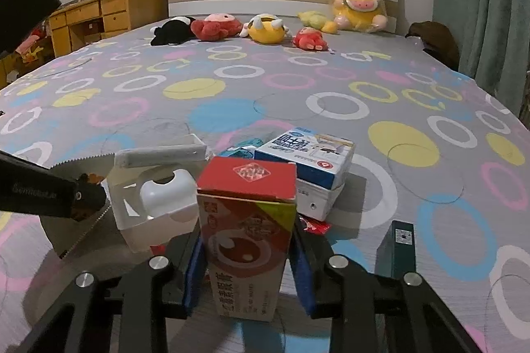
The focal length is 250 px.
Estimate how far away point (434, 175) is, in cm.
23.3
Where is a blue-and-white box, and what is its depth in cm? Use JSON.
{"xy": [321, 158], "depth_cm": 17.5}
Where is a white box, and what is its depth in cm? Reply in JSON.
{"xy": [314, 200], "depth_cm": 16.7}
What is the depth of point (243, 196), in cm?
7.6
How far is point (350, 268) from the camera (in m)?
0.069
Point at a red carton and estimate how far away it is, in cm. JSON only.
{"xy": [246, 198], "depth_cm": 7.6}
